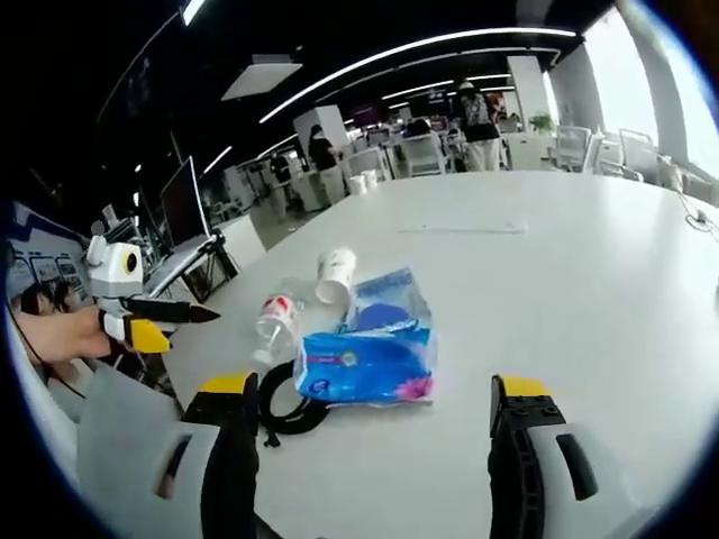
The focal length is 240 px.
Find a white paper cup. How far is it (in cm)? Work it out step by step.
Pixel: (338, 263)
Endpoints: (331, 304), (339, 248)
Size in the image = sqrt((339 - 331)**2 + (304 - 248)**2) = 57 px
Physical size ~ 9.5 cm
Distance = focal length * physical size / size in the image = 240 * 9.5 / 57 = 40.0 cm
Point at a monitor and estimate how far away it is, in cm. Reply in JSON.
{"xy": [185, 219], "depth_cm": 54.4}
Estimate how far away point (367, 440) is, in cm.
18.3
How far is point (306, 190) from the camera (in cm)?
430.2
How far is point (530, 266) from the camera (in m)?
0.314
